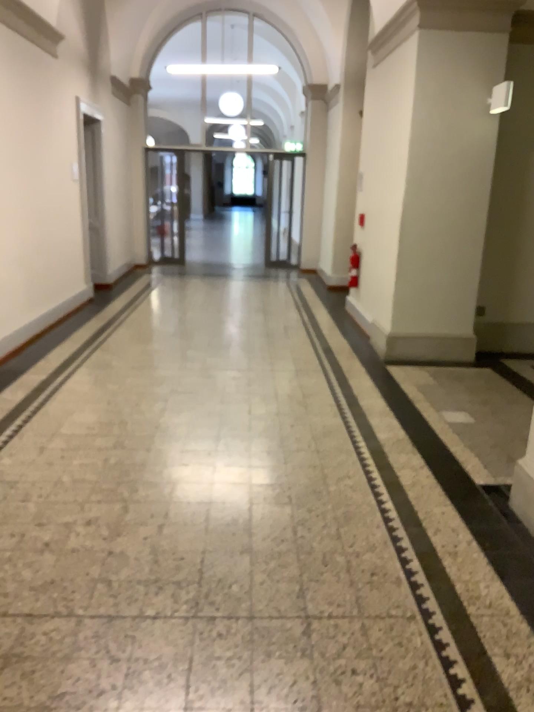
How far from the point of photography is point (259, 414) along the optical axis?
411 cm

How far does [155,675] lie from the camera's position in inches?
74.9

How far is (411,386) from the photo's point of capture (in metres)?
4.79

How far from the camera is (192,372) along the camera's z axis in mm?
4934

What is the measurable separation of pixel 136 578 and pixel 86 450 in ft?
4.16

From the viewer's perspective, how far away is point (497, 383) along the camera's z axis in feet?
16.3

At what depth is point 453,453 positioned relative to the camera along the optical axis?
3.55 meters

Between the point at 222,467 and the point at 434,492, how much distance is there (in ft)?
3.75

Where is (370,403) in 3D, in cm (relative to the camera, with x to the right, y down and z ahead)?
(76, 40, 436)

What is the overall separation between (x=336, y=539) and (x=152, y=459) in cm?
122

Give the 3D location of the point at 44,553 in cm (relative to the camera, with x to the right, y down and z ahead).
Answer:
(-93, 86, 251)

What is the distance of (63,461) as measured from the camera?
333 cm

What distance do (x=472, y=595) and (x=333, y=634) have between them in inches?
23.8

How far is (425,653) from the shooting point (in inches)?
79.6

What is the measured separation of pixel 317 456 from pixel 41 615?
1776mm

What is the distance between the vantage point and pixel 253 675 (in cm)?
192

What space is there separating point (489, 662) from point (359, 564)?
0.63 m

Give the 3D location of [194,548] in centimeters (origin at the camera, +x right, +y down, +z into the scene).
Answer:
(-31, 86, 258)
